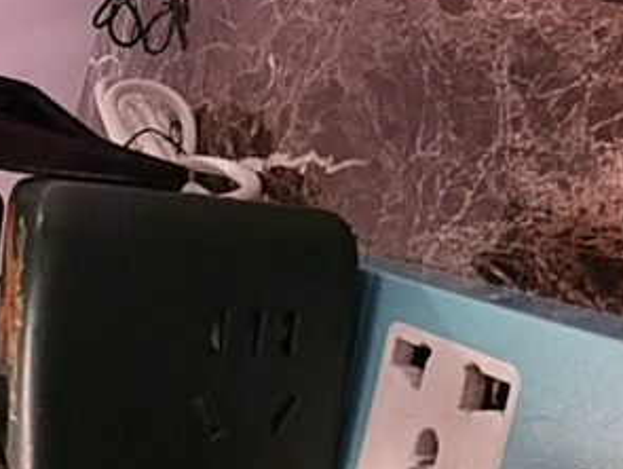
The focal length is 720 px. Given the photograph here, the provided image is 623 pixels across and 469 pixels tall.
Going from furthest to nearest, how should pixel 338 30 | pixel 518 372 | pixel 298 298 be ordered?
1. pixel 338 30
2. pixel 298 298
3. pixel 518 372

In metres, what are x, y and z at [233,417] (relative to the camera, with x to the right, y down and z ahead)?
(-0.013, 0.030, 0.117)

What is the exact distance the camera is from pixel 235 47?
0.31 meters

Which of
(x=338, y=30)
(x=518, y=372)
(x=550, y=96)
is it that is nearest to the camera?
(x=518, y=372)

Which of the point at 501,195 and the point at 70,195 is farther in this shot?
the point at 501,195

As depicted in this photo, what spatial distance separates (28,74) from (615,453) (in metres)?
0.69

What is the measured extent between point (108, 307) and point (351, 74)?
13.1 centimetres

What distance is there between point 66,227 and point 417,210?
0.10 meters

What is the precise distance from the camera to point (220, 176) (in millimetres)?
293

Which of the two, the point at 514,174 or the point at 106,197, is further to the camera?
the point at 514,174

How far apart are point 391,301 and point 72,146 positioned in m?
0.06

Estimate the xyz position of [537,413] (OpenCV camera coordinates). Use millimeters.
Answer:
(31, 25, 94)

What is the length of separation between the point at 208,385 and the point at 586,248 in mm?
72

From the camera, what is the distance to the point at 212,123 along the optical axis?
31.7 cm

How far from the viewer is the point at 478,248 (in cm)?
15.5

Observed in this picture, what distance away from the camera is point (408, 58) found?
7.45 inches

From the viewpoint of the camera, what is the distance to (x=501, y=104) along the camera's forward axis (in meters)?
0.15

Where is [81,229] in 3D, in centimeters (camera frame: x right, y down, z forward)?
(-3.4, 0.0, 10.4)

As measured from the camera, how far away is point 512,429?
0.321 ft

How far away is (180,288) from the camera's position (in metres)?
0.11

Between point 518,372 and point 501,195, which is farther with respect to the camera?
point 501,195

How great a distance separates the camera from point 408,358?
0.397 feet

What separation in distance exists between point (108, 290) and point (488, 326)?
57 millimetres
